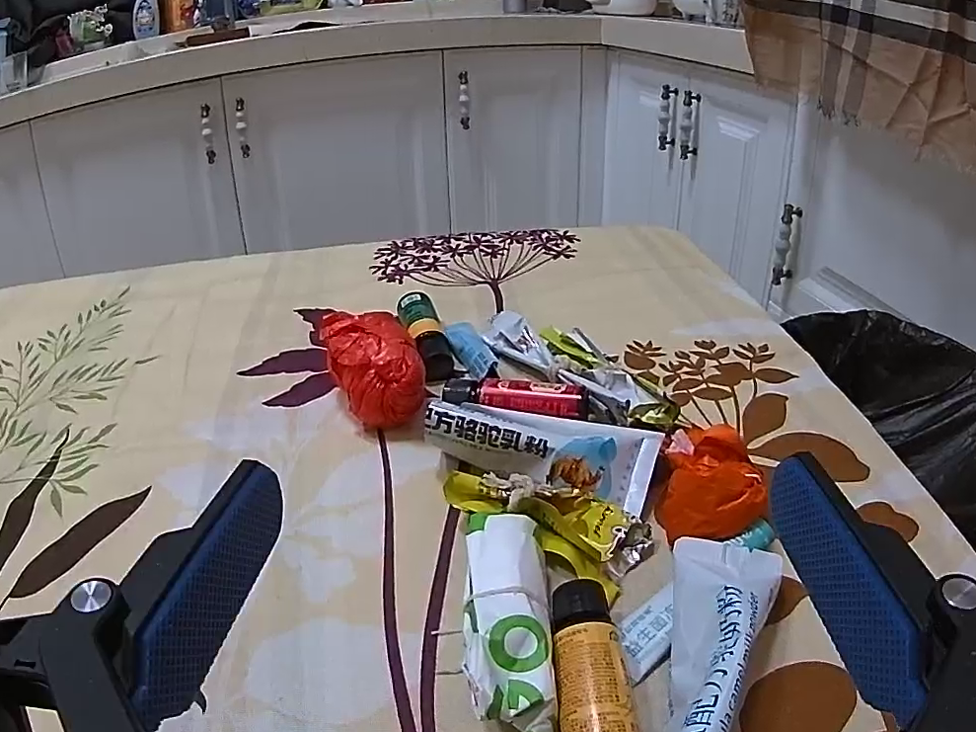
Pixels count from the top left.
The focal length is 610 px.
A grasp on the red bag seen at (375, 364) requires a jaw opening of about 1.7 inches.
Judging by eye, the green-and-white wrapper seen at (506, 639) is 6.5 inches from the camera.
Between the orange bag seen at (714, 492) and the red bag seen at (375, 364), the one that comes first in depth is the orange bag.
The distance of the long white packet seen at (725, 586) from the green-and-white wrapper seen at (506, 639) is about 3.0 inches.
